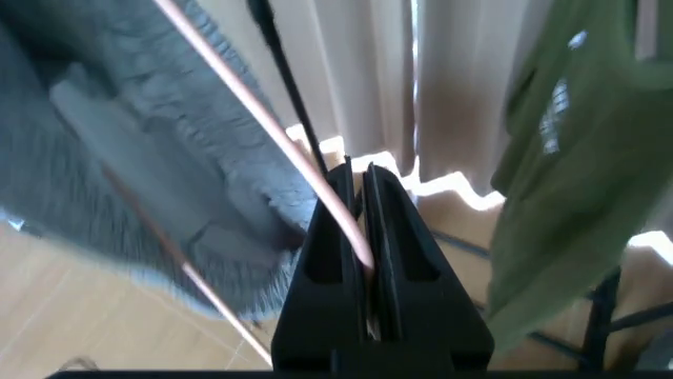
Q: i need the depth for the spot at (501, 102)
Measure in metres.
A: 0.720 metres.
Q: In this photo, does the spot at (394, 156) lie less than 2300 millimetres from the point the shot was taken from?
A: Yes.
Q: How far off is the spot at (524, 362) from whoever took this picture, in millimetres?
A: 862 millimetres.
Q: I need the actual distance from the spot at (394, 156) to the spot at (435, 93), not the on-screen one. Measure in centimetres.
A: 32.2 centimetres.
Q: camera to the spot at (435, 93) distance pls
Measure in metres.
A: 0.785 metres.
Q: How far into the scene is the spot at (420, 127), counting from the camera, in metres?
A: 0.913 metres.
